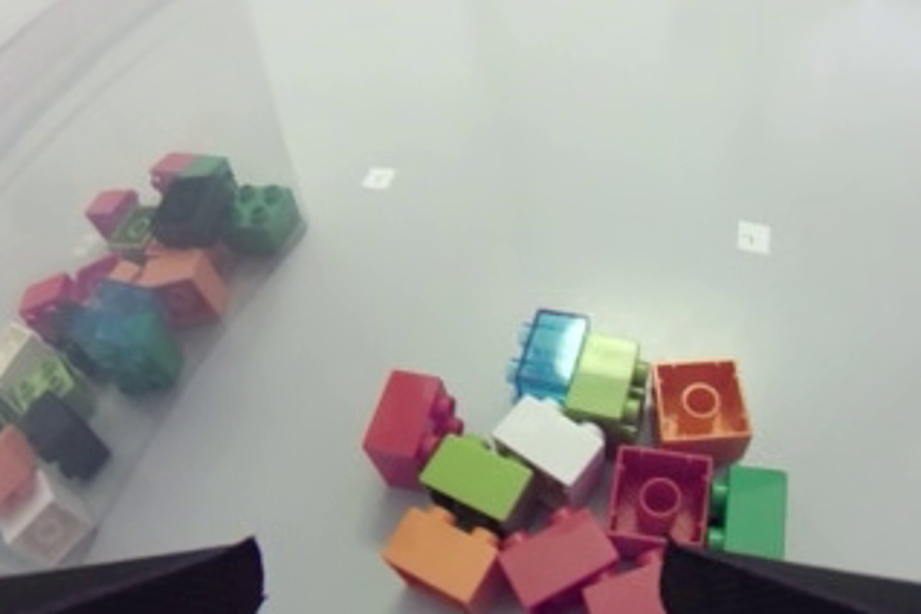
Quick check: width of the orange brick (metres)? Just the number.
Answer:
0.021
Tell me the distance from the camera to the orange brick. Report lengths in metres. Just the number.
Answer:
0.194
